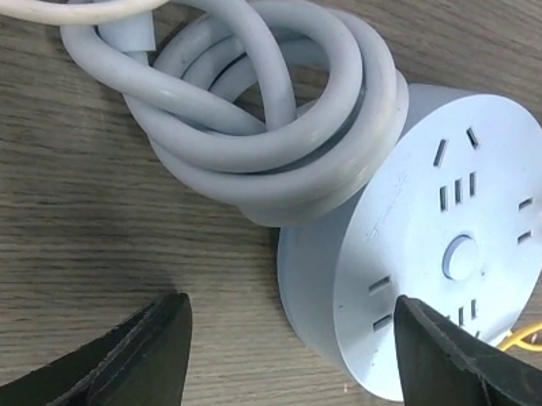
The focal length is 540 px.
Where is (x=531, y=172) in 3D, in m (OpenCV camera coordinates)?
(0.084, -0.010, 0.169)

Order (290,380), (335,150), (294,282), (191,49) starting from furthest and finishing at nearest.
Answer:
(290,380) → (294,282) → (191,49) → (335,150)

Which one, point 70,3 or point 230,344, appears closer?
point 70,3

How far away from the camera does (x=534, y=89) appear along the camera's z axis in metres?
0.207

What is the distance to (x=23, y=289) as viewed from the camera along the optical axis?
0.437ft

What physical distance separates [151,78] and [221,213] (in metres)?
0.051

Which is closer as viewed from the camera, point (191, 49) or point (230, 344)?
point (191, 49)

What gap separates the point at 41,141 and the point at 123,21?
0.036 m

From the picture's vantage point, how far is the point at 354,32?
12.1 centimetres

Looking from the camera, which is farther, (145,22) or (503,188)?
(503,188)

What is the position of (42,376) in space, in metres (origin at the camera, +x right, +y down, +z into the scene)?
(-0.037, 0.028, 0.087)

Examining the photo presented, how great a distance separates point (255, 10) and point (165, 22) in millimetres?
24

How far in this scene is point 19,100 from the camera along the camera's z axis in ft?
0.409

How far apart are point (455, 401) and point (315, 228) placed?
0.209ft

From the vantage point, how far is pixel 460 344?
9.8 cm

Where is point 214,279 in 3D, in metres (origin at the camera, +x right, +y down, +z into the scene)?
(-0.017, 0.023, 0.158)

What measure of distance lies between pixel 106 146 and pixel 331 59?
5.9 centimetres

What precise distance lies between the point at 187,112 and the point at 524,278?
13.4cm

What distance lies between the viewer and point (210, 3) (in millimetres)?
123

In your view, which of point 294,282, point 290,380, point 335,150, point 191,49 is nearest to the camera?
point 335,150

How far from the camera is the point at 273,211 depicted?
0.383 feet

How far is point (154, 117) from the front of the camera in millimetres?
115

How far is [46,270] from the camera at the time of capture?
0.443ft
